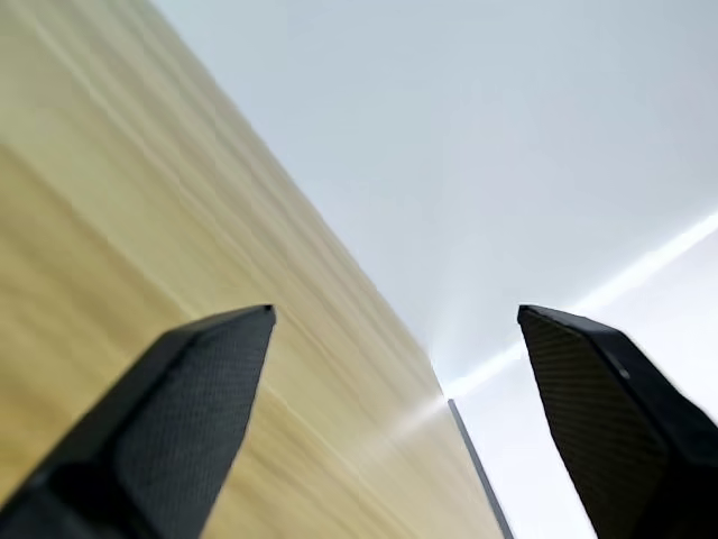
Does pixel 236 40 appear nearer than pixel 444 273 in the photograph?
Yes

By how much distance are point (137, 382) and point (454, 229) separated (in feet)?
1.99

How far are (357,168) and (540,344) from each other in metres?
0.51

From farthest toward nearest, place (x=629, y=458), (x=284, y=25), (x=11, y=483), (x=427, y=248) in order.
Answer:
(x=427, y=248), (x=284, y=25), (x=11, y=483), (x=629, y=458)

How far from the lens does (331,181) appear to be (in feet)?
1.84

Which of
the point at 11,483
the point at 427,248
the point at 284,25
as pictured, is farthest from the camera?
the point at 427,248

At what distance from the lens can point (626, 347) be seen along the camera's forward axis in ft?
0.21

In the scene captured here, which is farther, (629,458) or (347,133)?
(347,133)

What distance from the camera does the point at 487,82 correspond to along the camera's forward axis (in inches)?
19.85

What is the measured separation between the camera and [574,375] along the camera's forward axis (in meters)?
0.07

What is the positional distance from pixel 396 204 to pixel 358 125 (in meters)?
0.14

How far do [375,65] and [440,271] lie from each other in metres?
0.36

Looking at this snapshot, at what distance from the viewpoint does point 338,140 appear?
0.53 m

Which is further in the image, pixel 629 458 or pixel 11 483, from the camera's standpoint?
pixel 11 483

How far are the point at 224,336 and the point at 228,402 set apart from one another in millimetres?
15

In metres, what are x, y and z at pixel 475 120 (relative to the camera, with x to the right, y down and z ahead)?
(0.173, -0.257, 0.526)

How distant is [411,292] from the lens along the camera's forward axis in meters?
0.68

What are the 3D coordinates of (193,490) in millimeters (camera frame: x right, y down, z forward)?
(-31, 37, 63)

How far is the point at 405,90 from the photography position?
501 mm

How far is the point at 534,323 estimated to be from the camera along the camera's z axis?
0.293 feet

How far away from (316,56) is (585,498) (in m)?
0.56

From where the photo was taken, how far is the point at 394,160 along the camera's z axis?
547mm

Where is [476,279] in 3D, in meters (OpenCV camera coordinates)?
(0.225, -0.017, 0.677)
